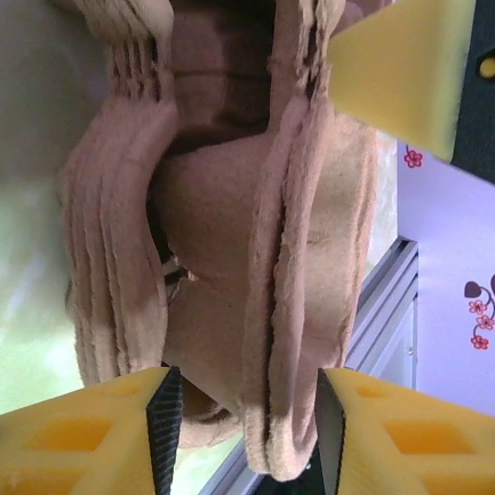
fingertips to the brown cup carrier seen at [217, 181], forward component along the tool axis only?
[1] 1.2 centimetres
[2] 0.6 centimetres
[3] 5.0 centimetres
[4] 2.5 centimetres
4
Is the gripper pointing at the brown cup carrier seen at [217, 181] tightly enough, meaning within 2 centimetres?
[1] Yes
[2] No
2
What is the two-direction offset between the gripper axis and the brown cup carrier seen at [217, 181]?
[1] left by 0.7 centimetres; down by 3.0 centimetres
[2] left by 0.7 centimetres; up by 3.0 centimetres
2
